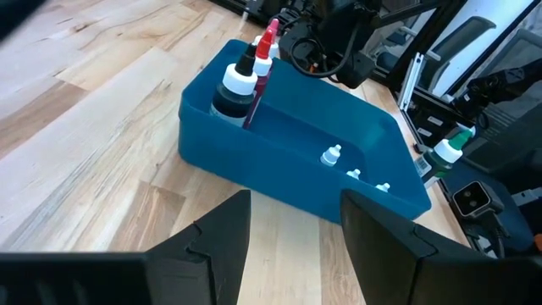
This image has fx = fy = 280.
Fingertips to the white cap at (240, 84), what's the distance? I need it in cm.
It measures 14.6 cm.

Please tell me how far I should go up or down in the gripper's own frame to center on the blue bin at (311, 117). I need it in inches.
Move the gripper 1.3 in down.

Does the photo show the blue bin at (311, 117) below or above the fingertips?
The blue bin at (311, 117) appears above the fingertips in the photo.

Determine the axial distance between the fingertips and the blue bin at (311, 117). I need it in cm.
31.1 cm more.

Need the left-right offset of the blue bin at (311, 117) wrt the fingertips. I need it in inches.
1.8 in to the right or so.

